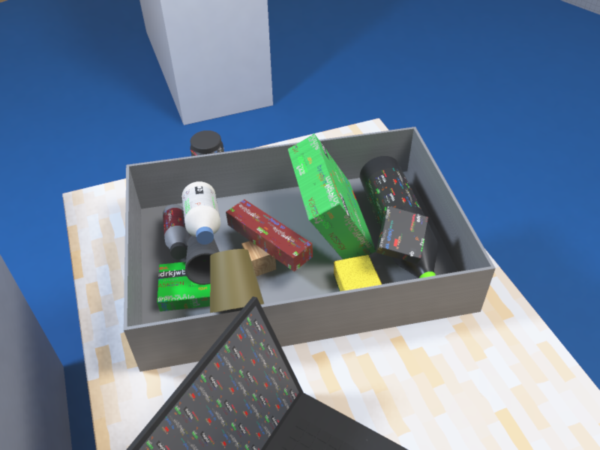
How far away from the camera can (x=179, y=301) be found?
1.04 meters

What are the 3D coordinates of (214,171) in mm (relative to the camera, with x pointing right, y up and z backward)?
(-177, 111, -1213)

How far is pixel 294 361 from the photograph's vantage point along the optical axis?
0.98m

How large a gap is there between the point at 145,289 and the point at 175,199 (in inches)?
9.22

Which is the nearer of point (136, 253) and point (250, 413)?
point (250, 413)

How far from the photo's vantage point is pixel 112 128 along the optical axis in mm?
2510

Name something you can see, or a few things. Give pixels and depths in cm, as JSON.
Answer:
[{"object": "box", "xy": [330, 199], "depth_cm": 101.9}]

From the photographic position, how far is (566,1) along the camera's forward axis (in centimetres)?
329.0

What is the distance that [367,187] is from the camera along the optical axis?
1.20m

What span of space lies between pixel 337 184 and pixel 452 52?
2.11 meters

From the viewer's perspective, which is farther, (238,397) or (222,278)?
(222,278)

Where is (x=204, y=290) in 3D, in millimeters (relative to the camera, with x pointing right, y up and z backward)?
(-171, -118, -1053)

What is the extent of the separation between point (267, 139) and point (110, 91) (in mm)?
830

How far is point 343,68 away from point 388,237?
1.97 meters

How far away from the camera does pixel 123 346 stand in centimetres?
101.0

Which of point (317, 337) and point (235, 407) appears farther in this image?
point (317, 337)

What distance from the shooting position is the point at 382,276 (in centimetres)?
110.7

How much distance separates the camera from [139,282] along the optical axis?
1.08 meters
